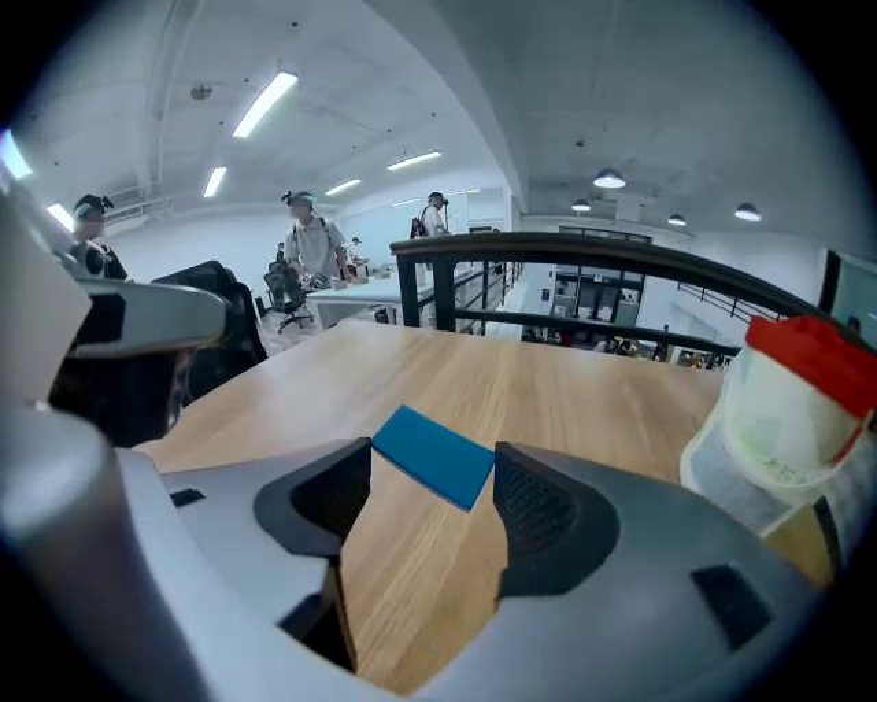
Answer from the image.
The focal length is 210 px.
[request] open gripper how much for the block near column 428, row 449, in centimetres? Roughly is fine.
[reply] Measured across, the block near column 428, row 449 comes to 3 cm.
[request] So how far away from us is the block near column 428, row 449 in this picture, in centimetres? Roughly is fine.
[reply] The camera sees the block near column 428, row 449 at a depth of 10 cm.
